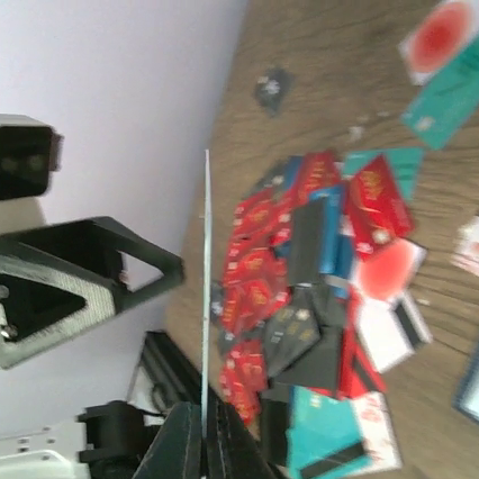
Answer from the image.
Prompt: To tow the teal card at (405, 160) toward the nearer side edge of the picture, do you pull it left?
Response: no

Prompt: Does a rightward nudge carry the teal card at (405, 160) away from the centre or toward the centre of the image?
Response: away from the centre

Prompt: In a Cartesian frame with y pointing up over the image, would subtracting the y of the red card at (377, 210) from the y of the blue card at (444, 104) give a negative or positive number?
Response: positive

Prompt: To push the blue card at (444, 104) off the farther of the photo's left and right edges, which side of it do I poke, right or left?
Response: right

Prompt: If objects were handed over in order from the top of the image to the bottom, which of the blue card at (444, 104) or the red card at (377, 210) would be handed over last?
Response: the red card

